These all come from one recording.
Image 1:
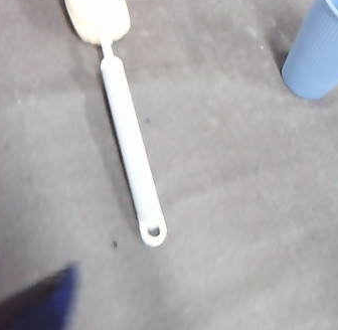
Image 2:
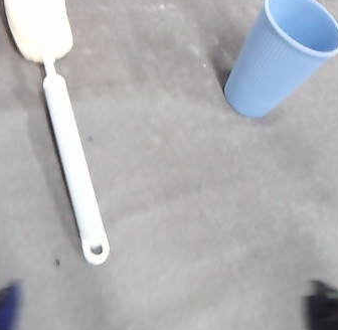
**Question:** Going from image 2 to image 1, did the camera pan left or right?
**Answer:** left

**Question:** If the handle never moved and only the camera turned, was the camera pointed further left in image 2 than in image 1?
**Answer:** no

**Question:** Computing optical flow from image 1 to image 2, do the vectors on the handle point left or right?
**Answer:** left

